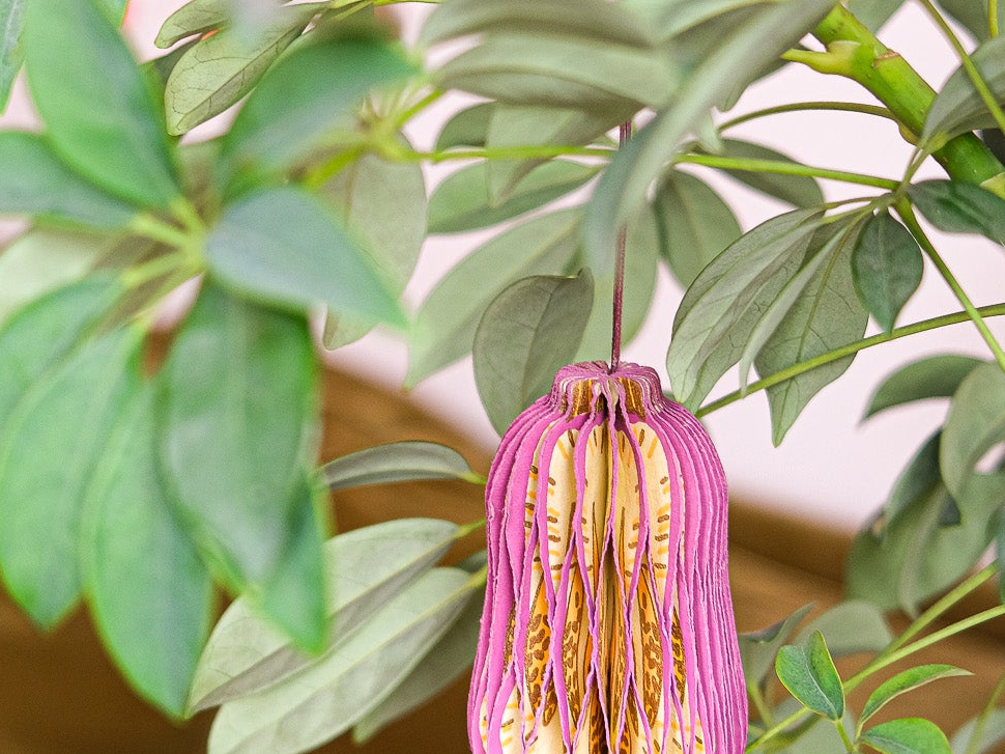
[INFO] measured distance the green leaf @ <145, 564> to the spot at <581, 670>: 6.3 inches
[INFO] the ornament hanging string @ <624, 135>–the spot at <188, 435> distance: 5.5 inches
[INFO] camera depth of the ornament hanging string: 18.5 inches
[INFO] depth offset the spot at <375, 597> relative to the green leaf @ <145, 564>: 6.5 inches
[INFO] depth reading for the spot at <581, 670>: 19.9 inches
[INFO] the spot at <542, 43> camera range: 15.6 inches
